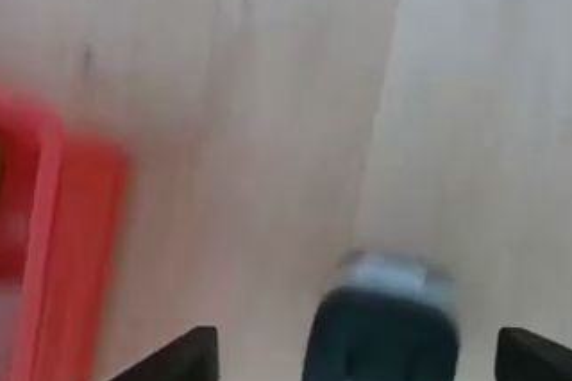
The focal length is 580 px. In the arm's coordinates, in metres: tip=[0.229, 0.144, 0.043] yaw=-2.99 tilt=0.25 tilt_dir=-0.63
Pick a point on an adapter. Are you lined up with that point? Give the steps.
Adapter: at (379, 364)
Where the gripper would land: (360, 332)
Gap right in the picture ≈ 0.004 m
Gap up in the picture ≈ -0.007 m
Picture right, in the arm's axes = (cos(yaw), sin(yaw)) = (cos(-2.99), sin(-2.99)) = (-0.989, -0.151)
Picture up, in the arm's axes = (-sin(yaw), cos(yaw)) = (0.151, -0.989)
Move = gap right × picture right + gap up × picture up = 0.004 × (-0.989, -0.151) + (-0.007) × (0.151, -0.989) = (-0.005, 0.006) m
Target = tip + move = (0.229, 0.144) + (-0.005, 0.006) = (0.224, 0.150) m
Distance to move = √((-0.005)² + 0.006²) = 0.008 m
Lined up (within 0.02 m)? 0.008 < 0.02, so yes
